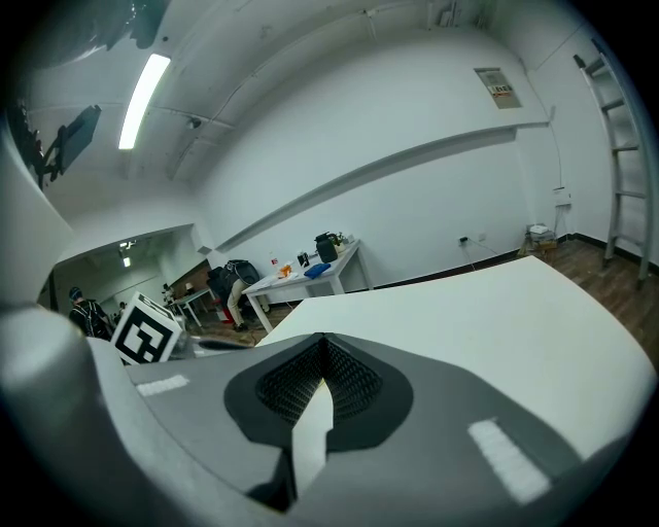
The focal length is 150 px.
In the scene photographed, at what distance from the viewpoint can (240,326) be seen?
83.94 inches

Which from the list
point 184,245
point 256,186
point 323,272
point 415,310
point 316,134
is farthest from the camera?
point 184,245

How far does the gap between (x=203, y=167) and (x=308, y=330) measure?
11.787 feet

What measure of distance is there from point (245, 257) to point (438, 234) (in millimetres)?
2850

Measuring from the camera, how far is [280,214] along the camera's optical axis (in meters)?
2.009

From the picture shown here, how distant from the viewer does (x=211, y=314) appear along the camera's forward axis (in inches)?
134.84

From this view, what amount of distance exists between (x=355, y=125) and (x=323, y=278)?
1586 mm

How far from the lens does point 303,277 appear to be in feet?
3.369

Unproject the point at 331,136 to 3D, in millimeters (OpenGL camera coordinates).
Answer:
(17, 1350, -1431)

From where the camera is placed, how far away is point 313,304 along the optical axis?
55.6cm

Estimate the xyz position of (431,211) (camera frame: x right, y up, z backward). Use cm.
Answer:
(105.9, 50.5, -140.2)

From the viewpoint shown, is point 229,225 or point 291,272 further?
point 229,225

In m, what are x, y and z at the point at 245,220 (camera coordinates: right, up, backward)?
(-1.305, 0.616, -2.214)

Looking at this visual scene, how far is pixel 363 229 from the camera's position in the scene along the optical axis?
1.715m

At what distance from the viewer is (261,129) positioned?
1649 mm

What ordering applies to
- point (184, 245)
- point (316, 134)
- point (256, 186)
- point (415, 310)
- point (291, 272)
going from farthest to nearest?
point (184, 245) > point (256, 186) > point (316, 134) > point (291, 272) > point (415, 310)

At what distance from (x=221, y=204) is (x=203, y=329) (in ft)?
8.507

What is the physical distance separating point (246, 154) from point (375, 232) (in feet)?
6.916

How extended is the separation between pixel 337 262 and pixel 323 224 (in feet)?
3.058

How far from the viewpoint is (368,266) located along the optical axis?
72.45 inches

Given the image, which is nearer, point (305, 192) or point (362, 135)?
point (362, 135)

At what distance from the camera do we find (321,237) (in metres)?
1.165

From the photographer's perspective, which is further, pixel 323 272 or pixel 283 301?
pixel 283 301
